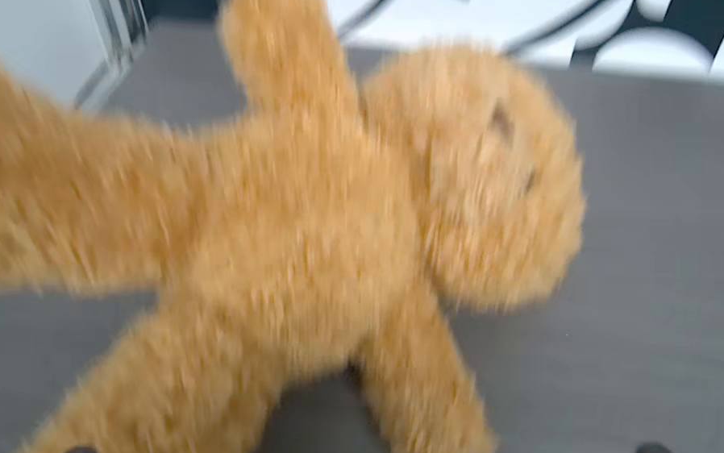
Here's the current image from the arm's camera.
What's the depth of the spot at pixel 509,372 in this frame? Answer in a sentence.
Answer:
It's about 28.1 cm away.
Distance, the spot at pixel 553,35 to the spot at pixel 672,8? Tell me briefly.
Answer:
Somewhere around 9.5 cm.
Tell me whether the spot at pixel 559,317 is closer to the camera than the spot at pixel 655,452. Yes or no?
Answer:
No
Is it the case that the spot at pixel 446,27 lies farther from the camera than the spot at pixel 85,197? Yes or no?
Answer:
Yes
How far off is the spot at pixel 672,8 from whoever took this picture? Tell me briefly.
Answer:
Somewhere near 44.1 cm.
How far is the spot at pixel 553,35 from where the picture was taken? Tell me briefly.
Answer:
About 47.0 cm from the camera.
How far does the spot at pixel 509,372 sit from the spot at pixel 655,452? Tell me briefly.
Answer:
About 19.1 cm, straight-line.
